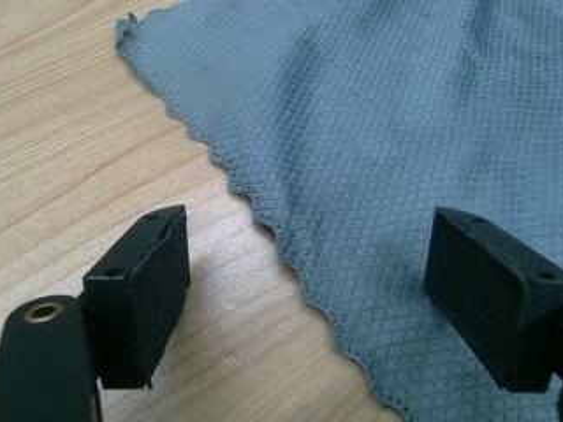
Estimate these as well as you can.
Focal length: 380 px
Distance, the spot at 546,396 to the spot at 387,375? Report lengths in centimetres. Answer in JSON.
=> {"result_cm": 3.2}
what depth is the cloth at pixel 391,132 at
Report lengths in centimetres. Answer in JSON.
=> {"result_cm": 13.4}
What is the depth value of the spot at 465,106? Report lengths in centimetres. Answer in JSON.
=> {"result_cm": 14.0}
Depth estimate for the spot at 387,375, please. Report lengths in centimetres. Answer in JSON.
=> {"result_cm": 9.4}
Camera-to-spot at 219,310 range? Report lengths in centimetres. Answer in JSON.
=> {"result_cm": 10.2}
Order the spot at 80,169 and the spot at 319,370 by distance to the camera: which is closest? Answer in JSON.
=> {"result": "spot at 319,370"}
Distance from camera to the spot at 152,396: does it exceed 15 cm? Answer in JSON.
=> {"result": false}
